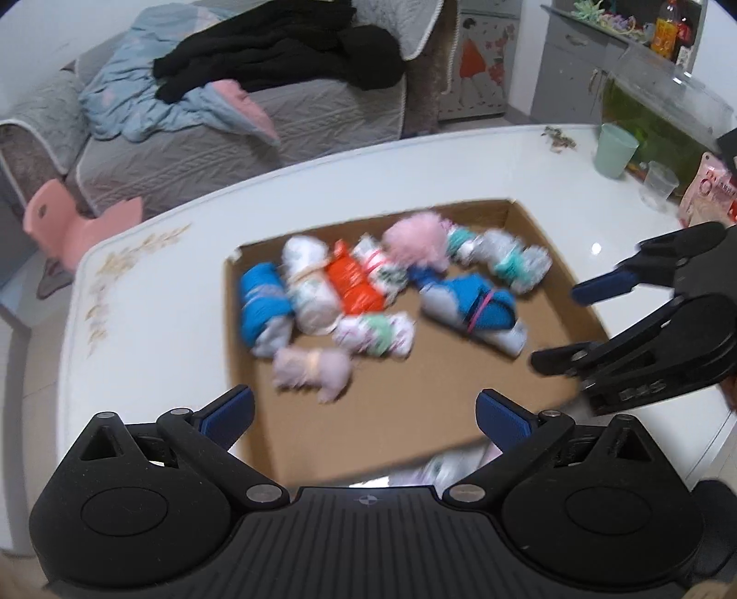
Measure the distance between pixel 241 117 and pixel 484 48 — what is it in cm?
108.9

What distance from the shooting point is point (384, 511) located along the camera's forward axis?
5.2 cm

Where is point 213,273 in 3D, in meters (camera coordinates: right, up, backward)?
(-0.175, 0.042, -0.365)

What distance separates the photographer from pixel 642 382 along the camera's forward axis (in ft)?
0.373

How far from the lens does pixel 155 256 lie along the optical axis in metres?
0.387

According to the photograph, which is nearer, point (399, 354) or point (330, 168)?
point (399, 354)

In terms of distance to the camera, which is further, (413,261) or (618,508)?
(413,261)

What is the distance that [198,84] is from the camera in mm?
778

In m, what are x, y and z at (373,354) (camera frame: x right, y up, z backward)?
(0.006, -0.037, -0.289)

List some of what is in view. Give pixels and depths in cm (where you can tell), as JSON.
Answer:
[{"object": "clear cup", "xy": [659, 184]}, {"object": "pink packet", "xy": [705, 193]}, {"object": "green cup", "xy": [615, 149], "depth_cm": 41.5}]

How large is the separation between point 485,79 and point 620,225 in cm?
127.6

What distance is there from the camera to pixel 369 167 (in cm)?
46.3

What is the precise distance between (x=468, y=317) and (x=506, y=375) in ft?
0.217

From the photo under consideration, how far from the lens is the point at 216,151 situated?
91.1 centimetres

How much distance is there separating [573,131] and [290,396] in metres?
0.726

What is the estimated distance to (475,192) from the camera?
1.404 ft

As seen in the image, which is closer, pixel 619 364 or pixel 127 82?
pixel 619 364

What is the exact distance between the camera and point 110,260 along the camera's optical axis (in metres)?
0.390
